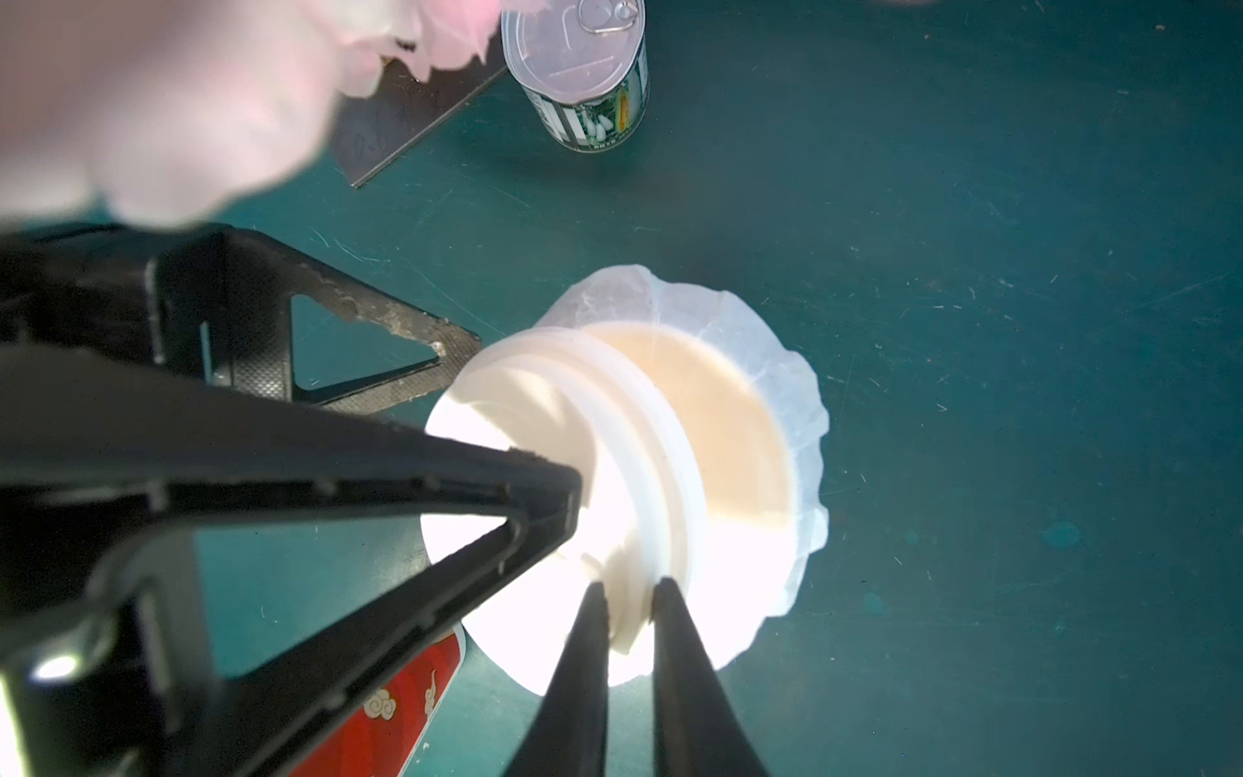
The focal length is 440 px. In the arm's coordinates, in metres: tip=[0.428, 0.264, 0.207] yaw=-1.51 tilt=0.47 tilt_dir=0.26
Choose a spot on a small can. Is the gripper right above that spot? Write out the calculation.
Small can: pixel (576, 55)
Spot straight below the gripper: (623, 621)
Gap right in the image ≈ -0.040 m
Gap up in the image ≈ 0.207 m
Image right, in the arm's axes = (cos(yaw), sin(yaw)) = (cos(-1.51), sin(-1.51)) = (0.061, -0.998)
Image up, in the arm's axes = (-sin(yaw), cos(yaw)) = (0.998, 0.061)
Move = gap right × image right + gap up × image up = -0.040 × (0.061, -0.998) + 0.207 × (0.998, 0.061) = (0.204, 0.053) m
Target = tip + move = (0.428, 0.264) + (0.204, 0.053) = (0.632, 0.317) m
Distance to move = √(0.204² + 0.053²) = 0.211 m
Lined up (within 0.02 m)? 0.211 ≥ 0.02, so no
